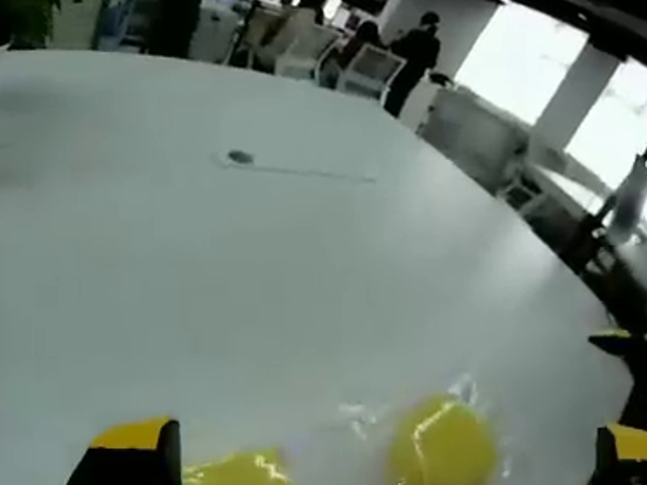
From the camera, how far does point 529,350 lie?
0.41m

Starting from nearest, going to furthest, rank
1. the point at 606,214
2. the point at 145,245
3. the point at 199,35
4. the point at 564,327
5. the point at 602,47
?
the point at 145,245 < the point at 564,327 < the point at 606,214 < the point at 199,35 < the point at 602,47

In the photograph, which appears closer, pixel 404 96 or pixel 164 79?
pixel 164 79

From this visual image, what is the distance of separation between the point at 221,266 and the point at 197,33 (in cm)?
286.9

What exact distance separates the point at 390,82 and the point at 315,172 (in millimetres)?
2838

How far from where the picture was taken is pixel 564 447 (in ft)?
0.95

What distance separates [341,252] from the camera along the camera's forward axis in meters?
0.43

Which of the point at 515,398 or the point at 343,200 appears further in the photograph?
the point at 343,200

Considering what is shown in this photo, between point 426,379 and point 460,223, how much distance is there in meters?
0.41

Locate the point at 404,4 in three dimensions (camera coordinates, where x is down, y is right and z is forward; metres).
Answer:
(-4.264, 1.238, 5.457)

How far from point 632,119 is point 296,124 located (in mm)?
4598

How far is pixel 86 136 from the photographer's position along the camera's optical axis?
1.374 feet

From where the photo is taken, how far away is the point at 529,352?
41.1 centimetres

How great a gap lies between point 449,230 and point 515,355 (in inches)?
10.75

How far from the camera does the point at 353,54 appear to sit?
2.87m

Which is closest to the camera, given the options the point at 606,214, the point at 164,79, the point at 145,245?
the point at 145,245

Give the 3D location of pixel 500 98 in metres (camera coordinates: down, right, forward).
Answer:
(-2.082, 2.405, 4.484)

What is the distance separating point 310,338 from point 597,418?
1.284 feet

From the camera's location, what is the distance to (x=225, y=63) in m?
2.83

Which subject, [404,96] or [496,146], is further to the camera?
[404,96]

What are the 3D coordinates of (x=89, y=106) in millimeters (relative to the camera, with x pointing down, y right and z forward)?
(-218, -391, 483)

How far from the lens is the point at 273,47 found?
2.45m

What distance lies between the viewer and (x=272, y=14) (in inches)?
103.12
